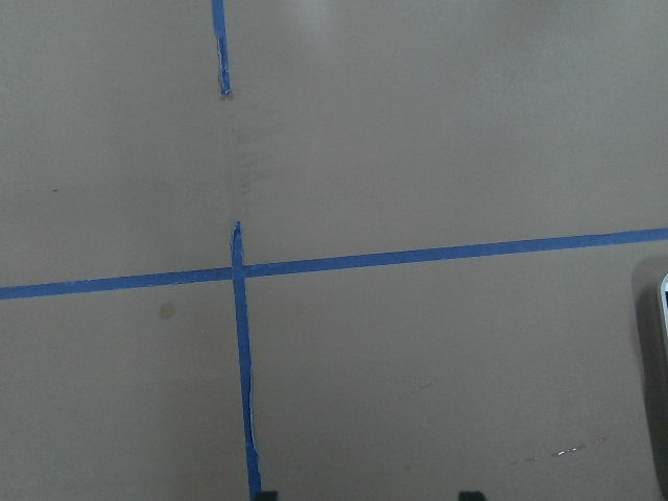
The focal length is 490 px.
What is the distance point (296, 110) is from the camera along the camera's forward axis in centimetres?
41.0

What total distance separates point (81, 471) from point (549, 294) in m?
0.405

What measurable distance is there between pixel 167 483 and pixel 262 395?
0.334ft

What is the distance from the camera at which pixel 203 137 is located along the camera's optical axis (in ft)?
1.333

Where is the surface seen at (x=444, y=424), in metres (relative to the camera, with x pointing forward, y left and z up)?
(0.394, -0.089, -0.139)

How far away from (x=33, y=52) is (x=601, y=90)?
485 millimetres

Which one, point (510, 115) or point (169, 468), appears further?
point (510, 115)

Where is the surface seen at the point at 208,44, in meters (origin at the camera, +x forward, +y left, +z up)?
(0.412, 0.107, 0.177)

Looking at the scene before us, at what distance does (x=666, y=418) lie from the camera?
0.397 meters

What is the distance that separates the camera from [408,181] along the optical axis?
16.05 inches

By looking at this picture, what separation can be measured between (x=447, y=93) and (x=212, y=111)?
0.654 feet

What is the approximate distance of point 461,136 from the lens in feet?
1.349

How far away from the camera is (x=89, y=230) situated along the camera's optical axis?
0.399 m

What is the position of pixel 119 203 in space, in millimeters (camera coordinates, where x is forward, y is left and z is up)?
(401, 177, 42)

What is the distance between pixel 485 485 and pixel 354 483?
106 millimetres

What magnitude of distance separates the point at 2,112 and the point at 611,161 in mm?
514

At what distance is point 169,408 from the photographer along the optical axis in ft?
1.280

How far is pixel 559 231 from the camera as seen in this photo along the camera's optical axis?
0.407 metres

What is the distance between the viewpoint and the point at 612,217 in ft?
1.340
